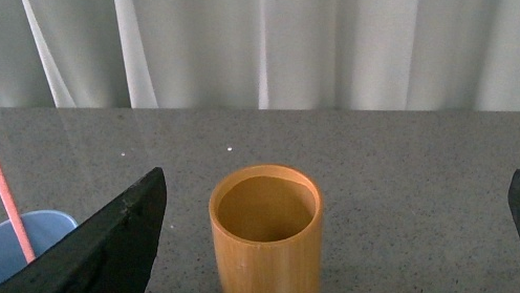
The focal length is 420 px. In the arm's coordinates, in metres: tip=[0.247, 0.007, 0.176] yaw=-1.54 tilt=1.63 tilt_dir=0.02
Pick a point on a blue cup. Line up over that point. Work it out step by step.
Blue cup: at (7, 250)
Spot straight below the gripper: below the image
Gap right in the image: about -0.234 m
Gap up in the image: about 0.149 m
Image right, in the arm's axes = (cos(yaw), sin(yaw)) = (cos(-1.54), sin(-1.54)) = (0.031, -1.000)
Image up, in the arm's axes = (-sin(yaw), cos(yaw)) = (1.000, 0.031)
Move = gap right * image right + gap up * image up = -0.234 * (0.031, -1.000) + 0.149 * (1.000, 0.031) = (0.142, 0.239) m
New position = tip + move = (0.247, 0.007) + (0.142, 0.239) = (0.389, 0.246) m
Length of the move = sqrt(0.142^2 + 0.239^2) = 0.278 m
Lined up before moving (within 0.02 m)? 0.278 >= 0.02, so no
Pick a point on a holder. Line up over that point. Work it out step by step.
Holder: at (266, 248)
Spot straight below the gripper: below the image
Gap right in the image: about -0.030 m
Gap up in the image: about 0.113 m
Image right, in the arm's axes = (cos(yaw), sin(yaw)) = (cos(-1.54), sin(-1.54)) = (0.031, -1.000)
Image up, in the arm's axes = (-sin(yaw), cos(yaw)) = (1.000, 0.031)
Move = gap right * image right + gap up * image up = -0.030 * (0.031, -1.000) + 0.113 * (1.000, 0.031) = (0.112, 0.034) m
New position = tip + move = (0.247, 0.007) + (0.112, 0.034) = (0.359, 0.041) m
Length of the move = sqrt(0.112^2 + 0.034^2) = 0.117 m
Lined up before moving (within 0.02 m)? 0.117 >= 0.02, so no
